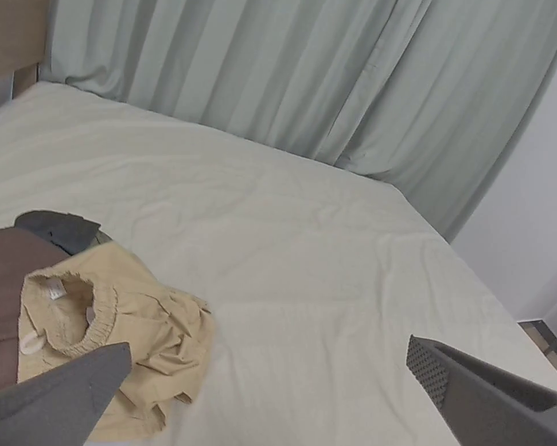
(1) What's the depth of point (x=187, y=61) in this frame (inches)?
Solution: 42.8
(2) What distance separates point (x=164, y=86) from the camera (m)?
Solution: 1.150
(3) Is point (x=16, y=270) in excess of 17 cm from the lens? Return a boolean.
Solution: true
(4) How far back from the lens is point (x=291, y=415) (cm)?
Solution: 41.6
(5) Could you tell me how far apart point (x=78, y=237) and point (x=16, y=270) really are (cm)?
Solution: 11.9
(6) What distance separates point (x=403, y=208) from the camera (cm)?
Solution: 150.5
